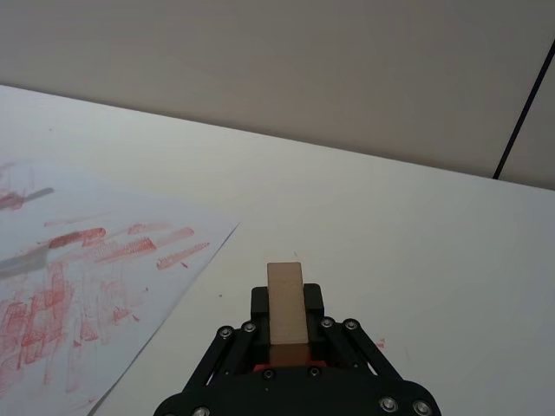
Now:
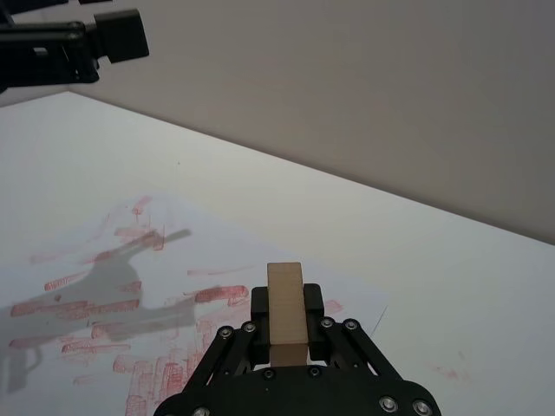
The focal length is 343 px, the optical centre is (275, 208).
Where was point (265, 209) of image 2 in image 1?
[135, 160]
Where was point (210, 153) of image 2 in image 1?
[84, 117]
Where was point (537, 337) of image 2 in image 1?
[362, 231]
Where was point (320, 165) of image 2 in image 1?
[194, 116]
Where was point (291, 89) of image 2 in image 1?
[150, 41]
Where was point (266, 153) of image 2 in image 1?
[144, 112]
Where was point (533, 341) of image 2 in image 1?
[358, 234]
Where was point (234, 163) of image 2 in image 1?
[109, 123]
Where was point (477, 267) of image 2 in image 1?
[324, 185]
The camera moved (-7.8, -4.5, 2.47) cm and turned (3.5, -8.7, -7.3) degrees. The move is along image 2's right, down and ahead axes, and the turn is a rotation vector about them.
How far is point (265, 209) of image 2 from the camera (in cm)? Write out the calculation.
Same point in image 1: (135, 160)
Lens distortion: small
With the camera's turn undone = (135, 160) rotated by (-3.5, 8.7, 7.3) degrees = (199, 170)
Shift in x = 199 - 265 = -66 px
Pixels from centre = 199 - 275 = -76 px
Depth = (focal length * move right - pixels from centre * move ahead) / shift = (343 * (-7.8) - (-76) * 2.47) / (-66) = (-2675.4 - (-187.72)) / (-66) = -2487.68 / (-66) = 37.7 cm
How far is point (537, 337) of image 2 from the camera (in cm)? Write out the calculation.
Same point in image 1: (362, 231)
Lens distortion: small
With the camera's turn undone = (362, 231) rotated by (-3.5, 8.7, 7.3) degrees = (416, 269)
Shift in x = 416 - 537 = -121 px
Pixels from centre = 416 - 275 = 141 px
Depth = (focal length * move right - pixels from centre * move ahead) / shift = (343 * (-7.8) - 141 * 2.47) / (-121) = (-2675.4 - 348.27) / (-121) = -3023.67 / (-121) = 25.0 cm
